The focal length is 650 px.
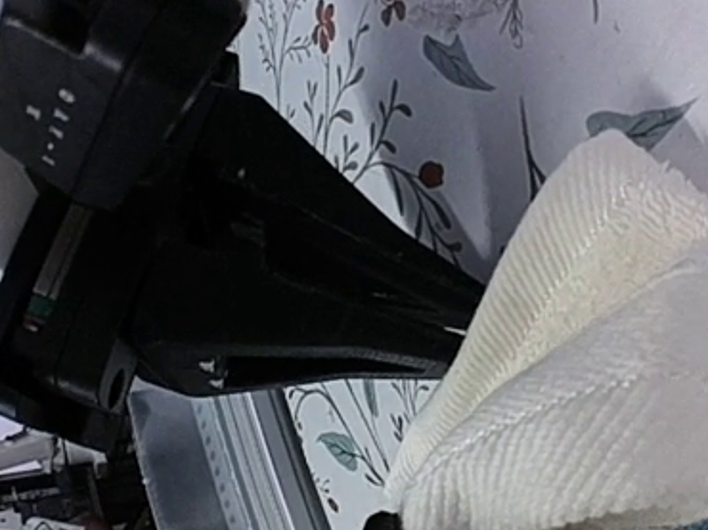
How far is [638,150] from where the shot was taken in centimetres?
11.2

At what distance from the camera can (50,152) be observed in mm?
74

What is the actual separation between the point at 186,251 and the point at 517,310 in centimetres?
6.4

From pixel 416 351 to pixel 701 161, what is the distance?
70 mm

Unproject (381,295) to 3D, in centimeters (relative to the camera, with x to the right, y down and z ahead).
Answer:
(0.6, 0.7, 14.4)

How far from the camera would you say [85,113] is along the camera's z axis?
2.51 inches

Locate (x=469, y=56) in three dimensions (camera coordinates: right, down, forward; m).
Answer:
(0.029, -0.052, 0.156)

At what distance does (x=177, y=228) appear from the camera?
0.411 feet

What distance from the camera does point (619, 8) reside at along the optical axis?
114mm

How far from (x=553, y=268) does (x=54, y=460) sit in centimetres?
109.7

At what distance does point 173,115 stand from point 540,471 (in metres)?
0.06

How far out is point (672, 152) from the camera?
0.11 metres

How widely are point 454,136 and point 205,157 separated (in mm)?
68

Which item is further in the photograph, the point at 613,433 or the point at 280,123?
the point at 280,123

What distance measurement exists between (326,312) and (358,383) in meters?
0.10

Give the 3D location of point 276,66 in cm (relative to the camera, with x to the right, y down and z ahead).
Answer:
(-3.3, -8.2, 26.1)

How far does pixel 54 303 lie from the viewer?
0.371 ft

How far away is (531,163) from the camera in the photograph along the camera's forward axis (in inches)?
5.60

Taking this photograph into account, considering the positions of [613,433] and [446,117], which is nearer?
[613,433]

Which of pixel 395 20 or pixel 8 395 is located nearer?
pixel 8 395

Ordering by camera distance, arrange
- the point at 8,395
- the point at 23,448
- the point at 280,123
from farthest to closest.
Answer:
the point at 23,448, the point at 280,123, the point at 8,395

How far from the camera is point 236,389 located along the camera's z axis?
0.16 metres

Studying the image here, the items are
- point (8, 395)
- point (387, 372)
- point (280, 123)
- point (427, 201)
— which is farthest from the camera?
point (427, 201)
